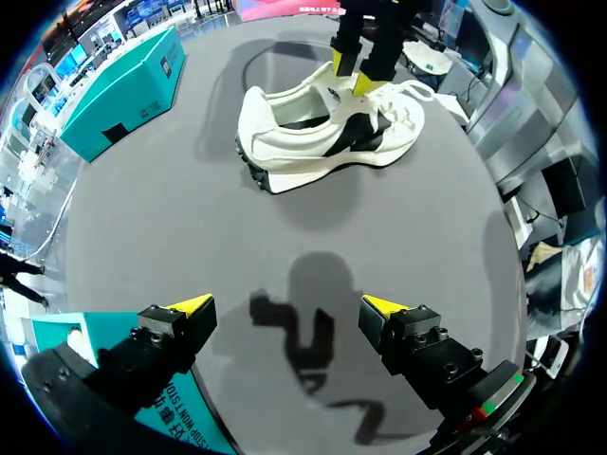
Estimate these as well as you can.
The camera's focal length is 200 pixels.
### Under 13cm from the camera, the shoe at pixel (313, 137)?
no

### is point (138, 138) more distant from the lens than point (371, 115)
yes

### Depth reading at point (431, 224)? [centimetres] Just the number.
23.8

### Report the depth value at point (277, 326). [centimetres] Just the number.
20.5

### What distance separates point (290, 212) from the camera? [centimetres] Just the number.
24.4

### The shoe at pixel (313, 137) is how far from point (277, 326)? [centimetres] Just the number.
20.4

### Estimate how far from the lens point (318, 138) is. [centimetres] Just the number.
18.6

